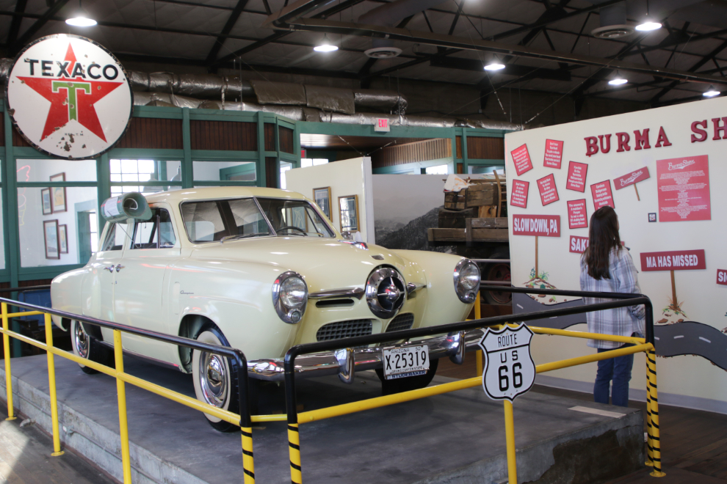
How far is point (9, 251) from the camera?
968 centimetres

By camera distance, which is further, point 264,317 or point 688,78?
point 688,78

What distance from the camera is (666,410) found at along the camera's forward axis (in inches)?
211

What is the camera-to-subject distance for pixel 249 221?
195 inches

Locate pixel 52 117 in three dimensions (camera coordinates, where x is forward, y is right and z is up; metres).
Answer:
(9.40, -4.73, 1.89)

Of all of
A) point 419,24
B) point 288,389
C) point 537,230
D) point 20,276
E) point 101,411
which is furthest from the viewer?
point 419,24

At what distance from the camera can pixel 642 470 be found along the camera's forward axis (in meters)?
4.02

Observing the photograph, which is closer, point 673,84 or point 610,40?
point 610,40

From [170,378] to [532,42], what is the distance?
15.8 metres

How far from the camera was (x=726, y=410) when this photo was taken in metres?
5.20

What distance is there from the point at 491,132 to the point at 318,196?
28.5ft

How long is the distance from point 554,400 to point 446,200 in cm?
643

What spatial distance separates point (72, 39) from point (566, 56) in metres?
11.0

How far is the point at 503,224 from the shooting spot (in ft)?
30.0

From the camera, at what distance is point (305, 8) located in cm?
1055

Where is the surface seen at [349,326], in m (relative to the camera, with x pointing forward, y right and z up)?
(4.00, -0.09, -0.55)

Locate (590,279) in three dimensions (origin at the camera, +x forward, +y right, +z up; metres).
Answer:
(4.81, 1.76, -0.29)

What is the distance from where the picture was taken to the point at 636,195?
575 centimetres

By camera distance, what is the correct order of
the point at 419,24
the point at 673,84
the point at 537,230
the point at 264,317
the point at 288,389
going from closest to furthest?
the point at 288,389 → the point at 264,317 → the point at 537,230 → the point at 419,24 → the point at 673,84

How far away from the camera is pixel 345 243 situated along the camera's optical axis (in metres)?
4.62

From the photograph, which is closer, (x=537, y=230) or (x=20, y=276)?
(x=537, y=230)

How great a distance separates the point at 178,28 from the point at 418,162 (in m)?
7.00

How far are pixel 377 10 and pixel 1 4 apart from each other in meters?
7.57
